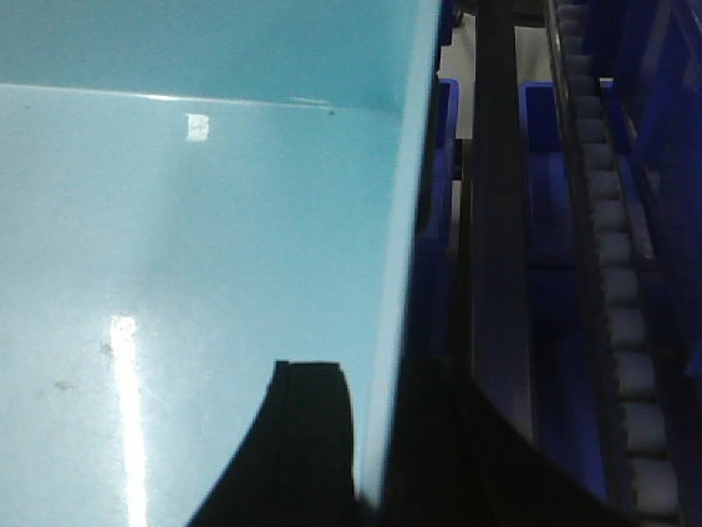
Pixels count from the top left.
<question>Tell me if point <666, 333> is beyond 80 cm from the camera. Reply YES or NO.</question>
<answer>NO.</answer>
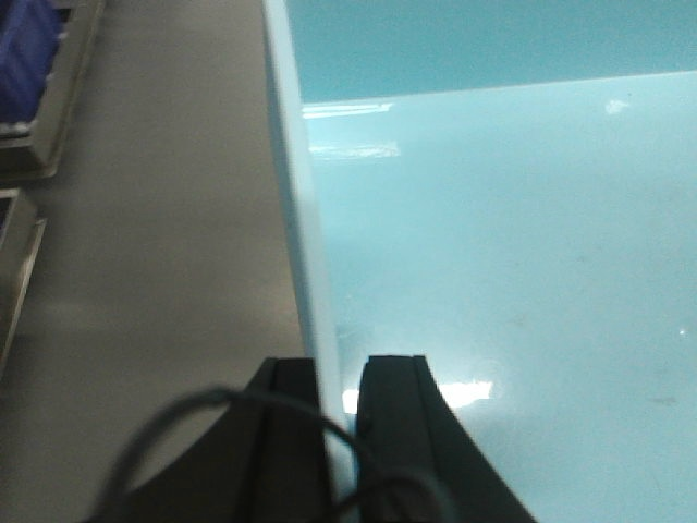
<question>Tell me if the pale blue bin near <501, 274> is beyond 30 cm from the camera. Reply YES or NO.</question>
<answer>NO.</answer>
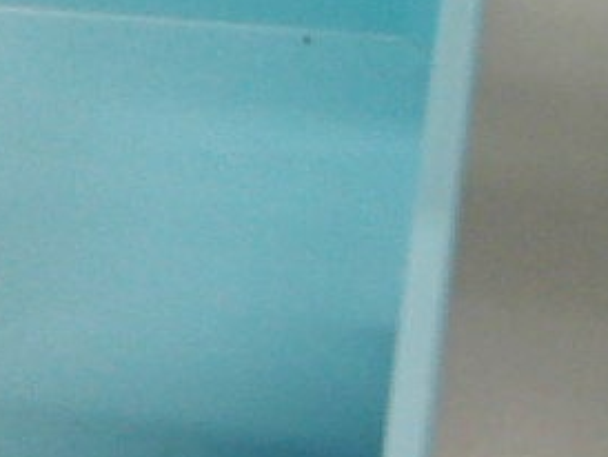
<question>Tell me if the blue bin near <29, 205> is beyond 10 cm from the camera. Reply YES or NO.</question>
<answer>YES.</answer>
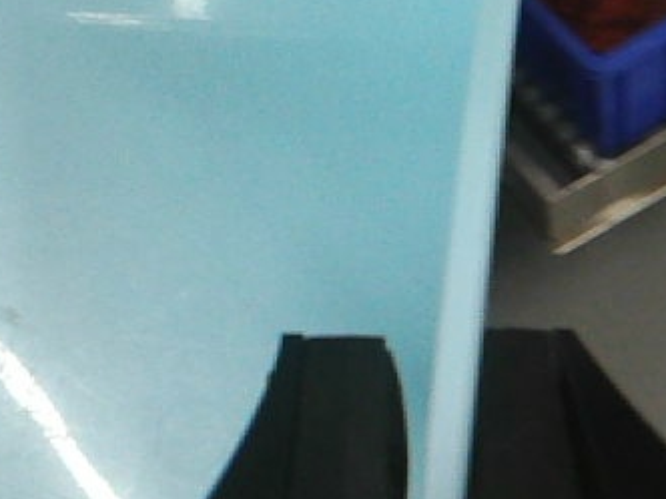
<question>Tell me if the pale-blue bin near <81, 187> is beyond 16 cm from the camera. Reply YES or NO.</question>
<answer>YES.</answer>
